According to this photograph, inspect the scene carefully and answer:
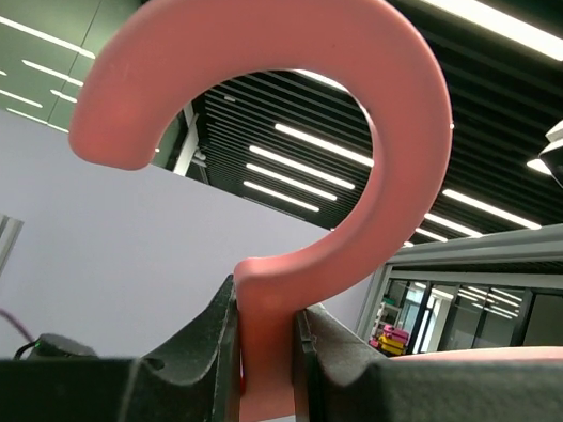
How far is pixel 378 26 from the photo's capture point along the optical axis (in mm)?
76

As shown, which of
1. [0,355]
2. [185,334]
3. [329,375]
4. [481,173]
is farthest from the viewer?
[481,173]

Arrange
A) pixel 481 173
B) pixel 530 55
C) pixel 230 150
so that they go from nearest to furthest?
1. pixel 530 55
2. pixel 481 173
3. pixel 230 150

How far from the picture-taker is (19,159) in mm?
890

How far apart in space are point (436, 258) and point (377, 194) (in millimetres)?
623

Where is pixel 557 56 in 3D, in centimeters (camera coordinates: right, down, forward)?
(111.5, -62.6, 171.4)

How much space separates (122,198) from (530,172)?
2885 mm

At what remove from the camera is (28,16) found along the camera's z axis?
185.3cm

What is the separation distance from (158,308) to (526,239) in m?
0.689

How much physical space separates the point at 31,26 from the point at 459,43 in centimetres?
192.7

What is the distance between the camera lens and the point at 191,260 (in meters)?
0.891

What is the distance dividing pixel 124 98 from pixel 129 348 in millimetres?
872

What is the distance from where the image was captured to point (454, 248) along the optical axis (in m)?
0.624

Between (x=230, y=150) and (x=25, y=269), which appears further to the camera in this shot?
(x=230, y=150)

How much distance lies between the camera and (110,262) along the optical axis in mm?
869

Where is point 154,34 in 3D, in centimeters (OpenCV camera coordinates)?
(-2.2, -3.0, 7.3)

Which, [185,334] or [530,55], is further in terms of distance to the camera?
[530,55]

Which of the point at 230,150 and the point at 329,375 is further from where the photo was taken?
the point at 230,150

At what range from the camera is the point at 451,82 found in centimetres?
216.7

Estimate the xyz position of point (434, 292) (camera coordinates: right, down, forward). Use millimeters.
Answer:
(1713, 913, 4641)

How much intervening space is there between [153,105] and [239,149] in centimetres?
421.5

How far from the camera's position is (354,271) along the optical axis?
0.105 metres

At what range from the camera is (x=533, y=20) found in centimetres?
162.8
